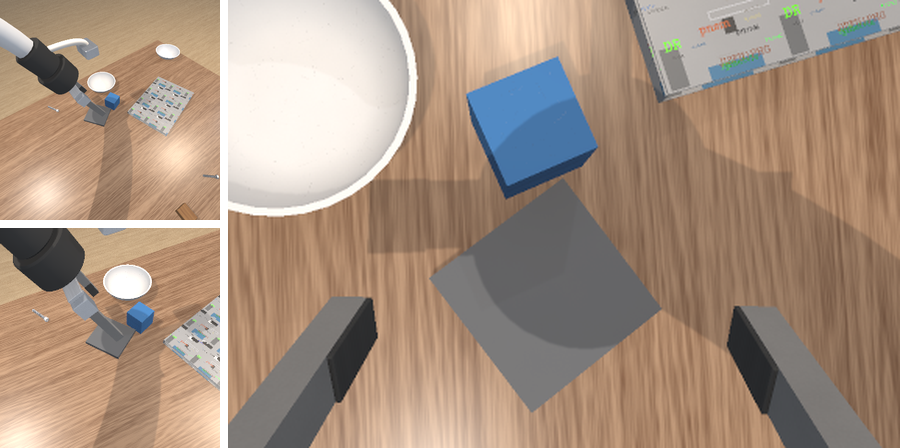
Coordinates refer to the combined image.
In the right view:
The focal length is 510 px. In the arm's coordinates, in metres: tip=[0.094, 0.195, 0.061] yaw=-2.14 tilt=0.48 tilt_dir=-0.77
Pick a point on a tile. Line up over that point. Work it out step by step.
Tile: at (546, 294)
Going straight down, the gripper lands at: (535, 304)
Gap right in the picture ≈ 0.004 m
Gap up in the picture ≈ 0.005 m
Picture right, in the arm's axes = (cos(yaw), sin(yaw)) = (cos(-2.14), sin(-2.14)) = (-0.539, -0.842)
Picture up, in the arm's axes = (-sin(yaw), cos(yaw)) = (0.842, -0.539)
Move = gap right · picture right + gap up · picture up = 0.004 · (-0.539, -0.842) + 0.005 · (0.842, -0.539) = (0.002, -0.006) m
New position = tip + move = (0.094, 0.195) + (0.002, -0.006) = (0.096, 0.189) m
Distance to move = √(0.002² + (-0.006)²) = 0.006 m
Already lined up (within 0.02 m)? 0.006 < 0.02, so yes
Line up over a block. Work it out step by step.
Block: at (531, 127)
Going straight down, the gripper lands at: (535, 304)
Gap right in the picture ≈ -0.006 m
Gap up in the picture ≈ 0.069 m
Picture right, in the arm's axes = (cos(yaw), sin(yaw)) = (cos(-2.14), sin(-2.14)) = (-0.539, -0.842)
Picture up, in the arm's axes = (-sin(yaw), cos(yaw)) = (0.842, -0.539)
Move = gap right · picture right + gap up · picture up = -0.006 · (-0.539, -0.842) + 0.069 · (0.842, -0.539) = (0.061, -0.032) m
New position = tip + move = (0.094, 0.195) + (0.061, -0.032) = (0.155, 0.163) m
Distance to move = √(0.061² + (-0.032)²) = 0.069 m
Already lined up (within 0.02 m)? 0.069 ≥ 0.02, so no
